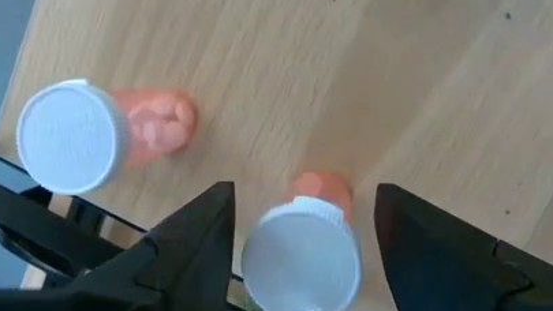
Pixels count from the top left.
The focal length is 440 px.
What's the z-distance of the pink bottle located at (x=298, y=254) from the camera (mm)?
96

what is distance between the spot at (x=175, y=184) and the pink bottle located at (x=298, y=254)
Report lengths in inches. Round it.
3

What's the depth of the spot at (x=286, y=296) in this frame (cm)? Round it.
10

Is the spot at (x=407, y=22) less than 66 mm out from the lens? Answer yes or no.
No

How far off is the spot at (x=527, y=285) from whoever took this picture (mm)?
62

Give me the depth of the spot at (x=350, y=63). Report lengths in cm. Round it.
15

